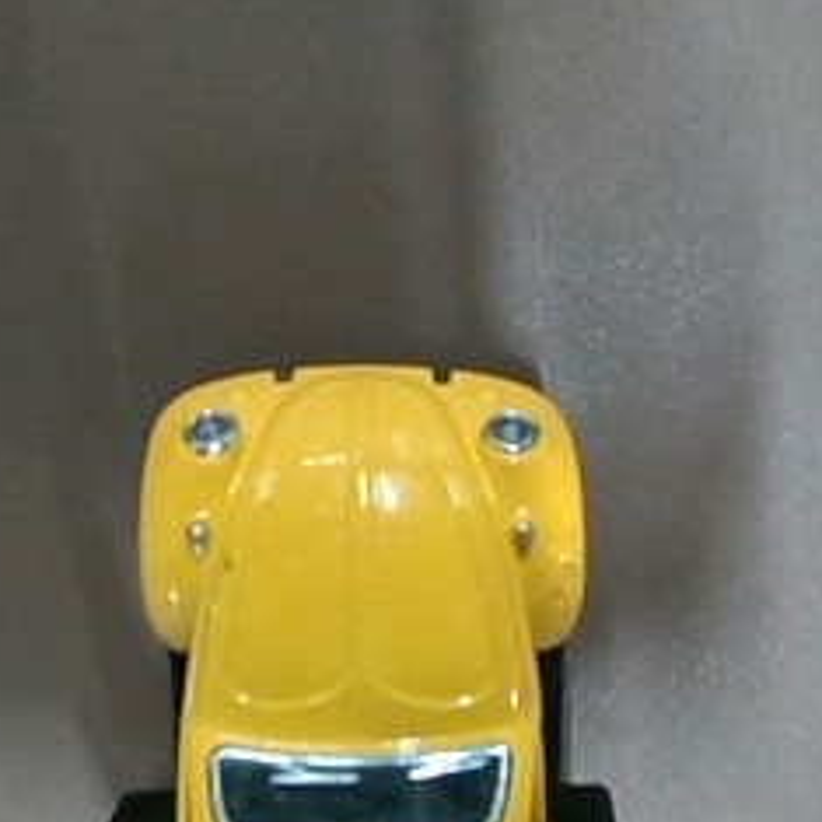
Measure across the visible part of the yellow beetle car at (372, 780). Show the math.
True span ≈ 3.3 cm
Endpoints: (180, 780), (543, 780)
Span in the image = 543 - 180 = 363 px
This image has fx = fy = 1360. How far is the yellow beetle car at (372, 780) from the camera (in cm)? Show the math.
Depth = focal length × true span / span in the image = 1360 × 3.3 / 363 = 12.4 cm
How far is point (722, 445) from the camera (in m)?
0.15
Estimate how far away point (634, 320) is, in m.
0.15
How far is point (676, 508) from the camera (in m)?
0.15
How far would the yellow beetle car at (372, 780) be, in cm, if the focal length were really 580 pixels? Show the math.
Depth = focal length × true span / span in the image = 580 × 3.3 / 363 = 5.3 cm
